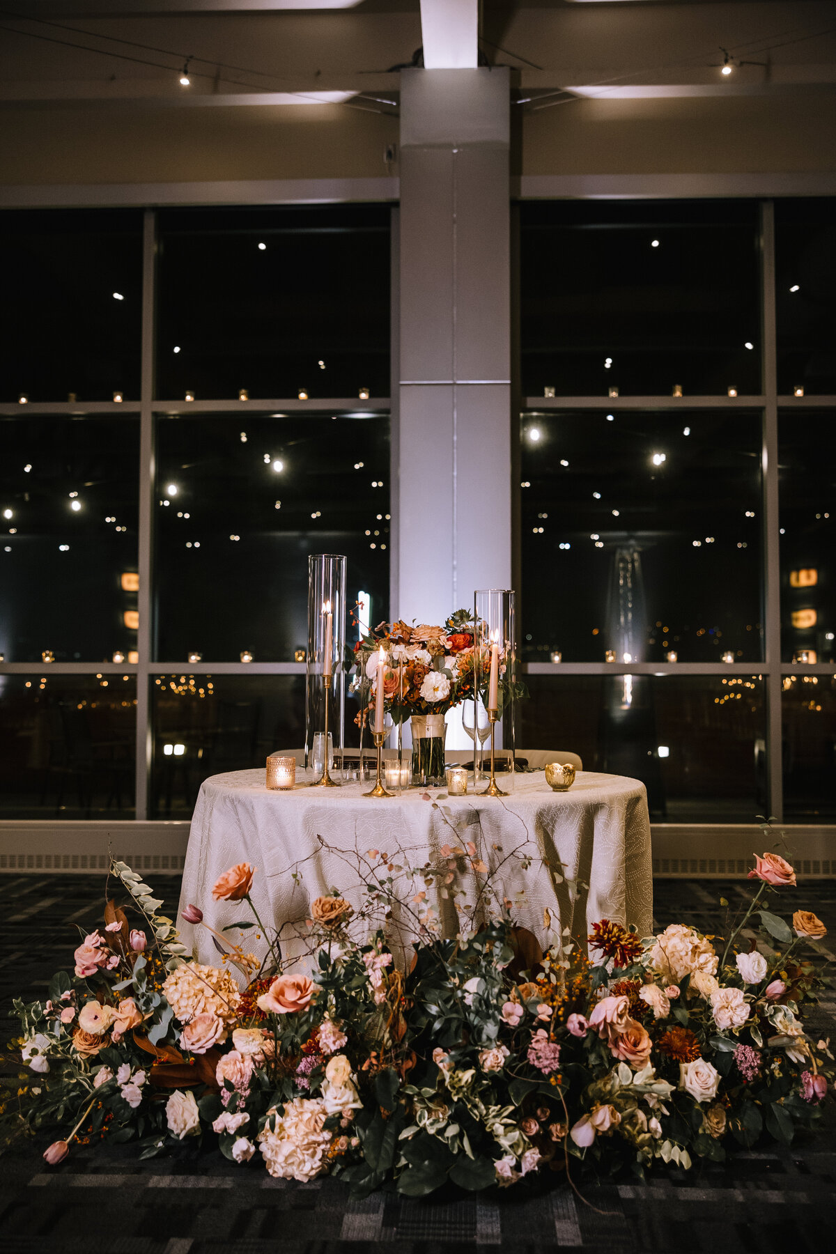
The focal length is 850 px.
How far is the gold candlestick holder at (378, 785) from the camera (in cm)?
207.2
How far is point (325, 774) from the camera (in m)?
2.26
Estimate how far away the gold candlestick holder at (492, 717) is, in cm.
206.6
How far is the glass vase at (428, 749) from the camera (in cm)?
223.0
